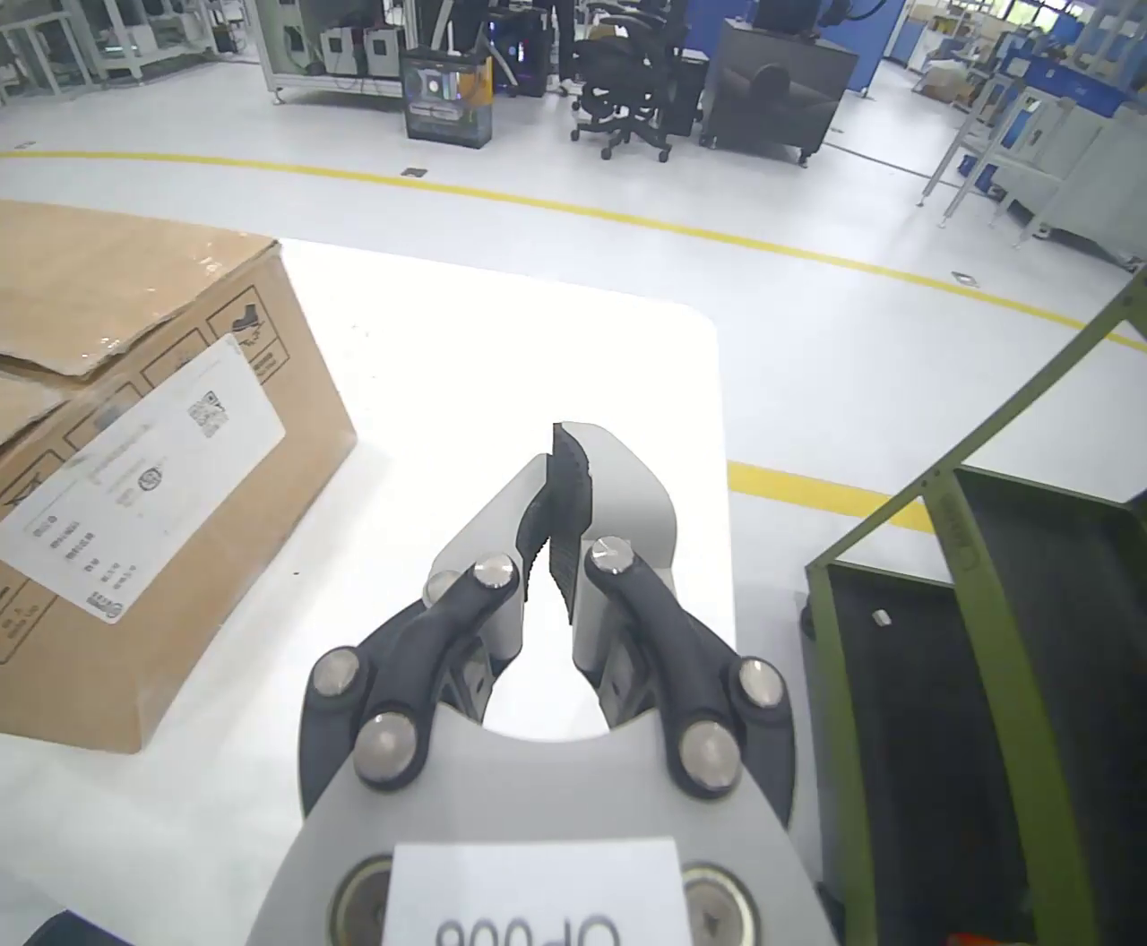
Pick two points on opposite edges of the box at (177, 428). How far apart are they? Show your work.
Real size ≈ 26.0 cm
Edges: (177, 223), (177, 692)
Size in pixels = 692 - 223 = 469 px
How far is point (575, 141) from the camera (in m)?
2.688
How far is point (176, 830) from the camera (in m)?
0.198
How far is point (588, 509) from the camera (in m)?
0.104
